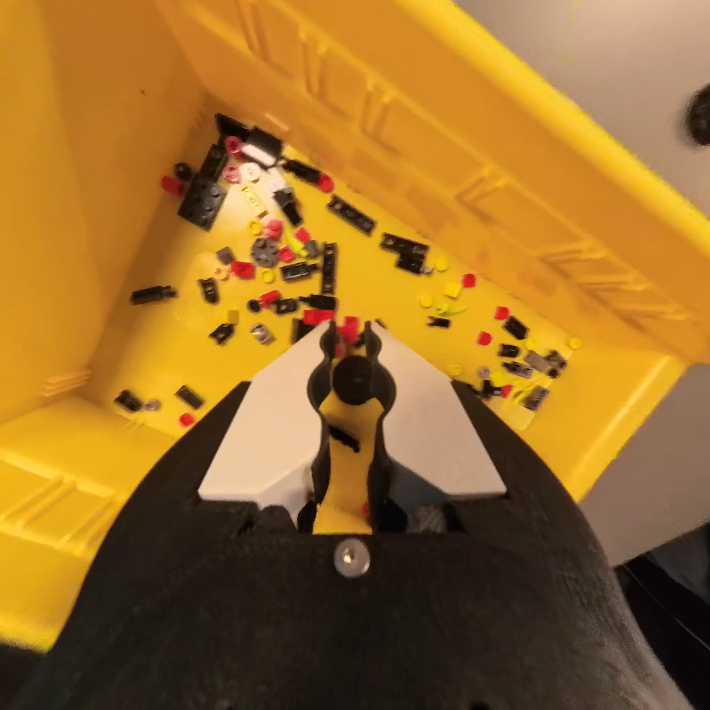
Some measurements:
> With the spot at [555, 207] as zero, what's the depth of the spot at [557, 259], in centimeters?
2.6 cm.
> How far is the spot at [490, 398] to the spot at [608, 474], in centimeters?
12.3 cm.
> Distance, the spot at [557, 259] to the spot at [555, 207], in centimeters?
3.3 cm.
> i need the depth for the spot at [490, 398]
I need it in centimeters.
19.9 cm.
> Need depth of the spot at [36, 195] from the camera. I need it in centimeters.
10.6 cm.
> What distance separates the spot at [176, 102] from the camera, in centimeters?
13.6 cm.
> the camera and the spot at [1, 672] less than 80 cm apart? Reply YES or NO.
NO.
